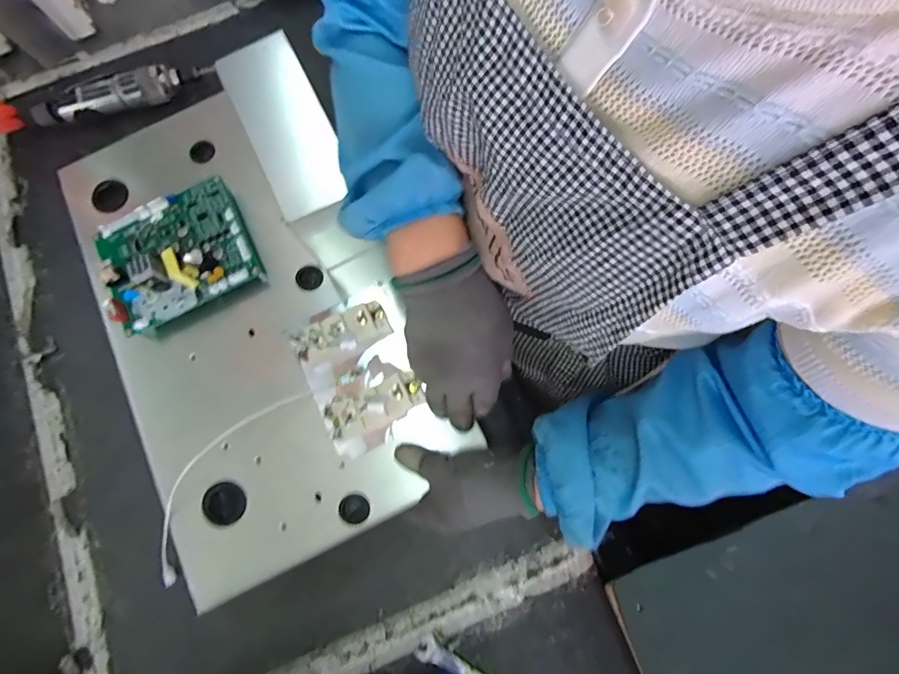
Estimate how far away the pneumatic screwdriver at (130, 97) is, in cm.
60.0
